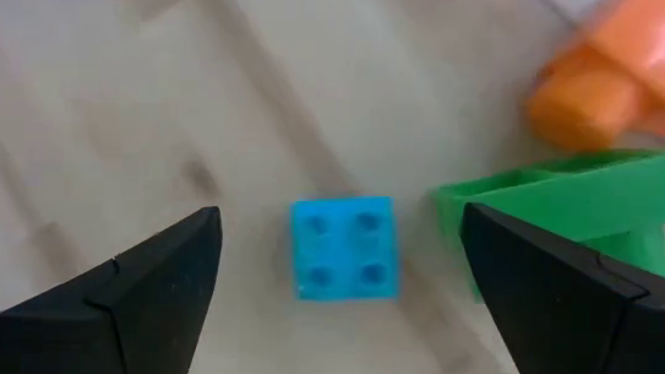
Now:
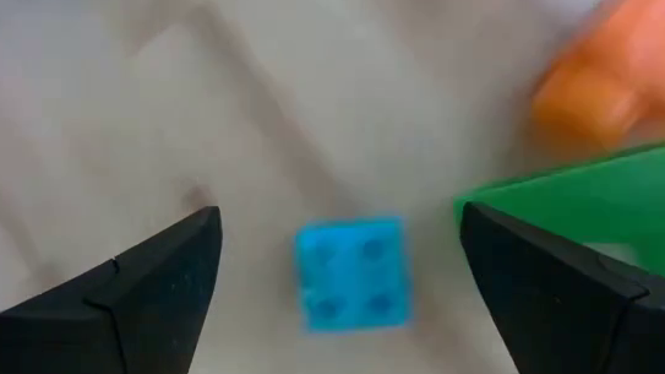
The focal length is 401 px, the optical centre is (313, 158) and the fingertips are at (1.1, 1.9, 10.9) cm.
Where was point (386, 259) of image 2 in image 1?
[377, 232]
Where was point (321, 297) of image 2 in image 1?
[315, 268]
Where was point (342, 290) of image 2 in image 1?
[334, 262]
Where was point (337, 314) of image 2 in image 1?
[328, 287]
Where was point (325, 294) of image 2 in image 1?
[319, 266]
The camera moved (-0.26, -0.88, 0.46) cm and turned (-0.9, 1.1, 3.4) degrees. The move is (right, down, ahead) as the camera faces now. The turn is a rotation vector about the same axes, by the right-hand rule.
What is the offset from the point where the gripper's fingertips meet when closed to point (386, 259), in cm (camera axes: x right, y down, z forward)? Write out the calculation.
Same point in image 1: (377, 232)
Lens distortion: small
With the camera's turn undone = (377, 232) rotated by (0.9, -1.1, -3.4) degrees = (373, 222)
Parallax in y = 222 - 259 = -37 px
Pixels from centre = 222 - 158 = 64 px
Depth = (focal length * move down - pixels from centre * move ahead) / parallax = (401 * (-0.88) - 64 * 0.46) / (-37) = (-352.88 - 29.44) / (-37) = -382.32 / (-37) = 10.3 cm
Right of the camera = (x - centre x) * depth / focal length = (386 - 313) * 10.3 / 401 = 1.9 cm
Down from the camera = (y - centre y) * depth / focal length = (259 - 158) * 10.3 / 401 = 2.6 cm
Offset = (right, down, depth) - fingertips = (1.9, 2.6, 10.3) - (1.1, 1.9, 10.9) = (0.8, 0.7, -0.6) cm
Would closing now pinch that exact spot? yes
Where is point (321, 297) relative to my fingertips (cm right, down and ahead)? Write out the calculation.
Same point in image 1: (315, 268)
Lens distortion: small
With the camera's turn undone = (315, 268) rotated by (0.9, -1.1, -3.4) degrees = (314, 261)
Parallax in y = 261 - 297 = -36 px
Pixels from centre = 261 - 158 = 103 px
Depth = (focal length * move down - pixels from centre * move ahead) / parallax = (401 * (-0.88) - 103 * 0.46) / (-36) = (-352.88 - 47.38) / (-36) = -400.26 / (-36) = 11.1 cm
Right of the camera = (x - centre x) * depth / focal length = (321 - 313) * 11.1 / 401 = 0.2 cm
Down from the camera = (y - centre y) * depth / focal length = (297 - 158) * 11.1 / 401 = 3.8 cm
Offset = (right, down, depth) - fingertips = (0.2, 3.8, 11.1) - (1.1, 1.9, 10.9) = (-0.9, 1.9, 0.2) cm
Would closing now pinch that exact spot? no
